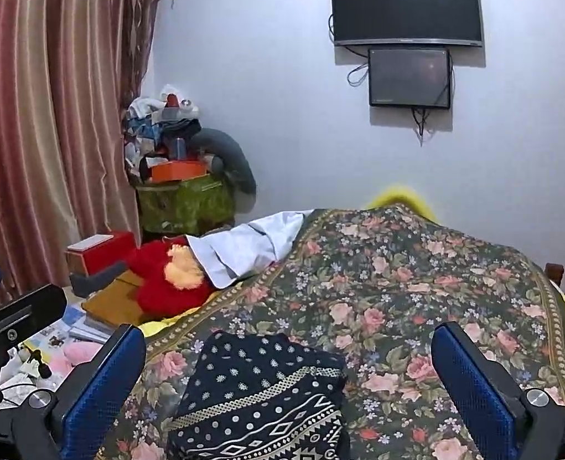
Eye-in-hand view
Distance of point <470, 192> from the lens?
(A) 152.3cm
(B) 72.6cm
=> A
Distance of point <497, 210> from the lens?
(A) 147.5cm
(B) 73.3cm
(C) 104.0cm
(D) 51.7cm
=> A
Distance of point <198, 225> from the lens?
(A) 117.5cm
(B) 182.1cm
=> B
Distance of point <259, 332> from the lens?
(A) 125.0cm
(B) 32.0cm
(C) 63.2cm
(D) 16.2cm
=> C
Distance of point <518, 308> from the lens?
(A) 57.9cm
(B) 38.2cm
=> A
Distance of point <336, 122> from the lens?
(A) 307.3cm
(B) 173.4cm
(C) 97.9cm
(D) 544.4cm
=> B
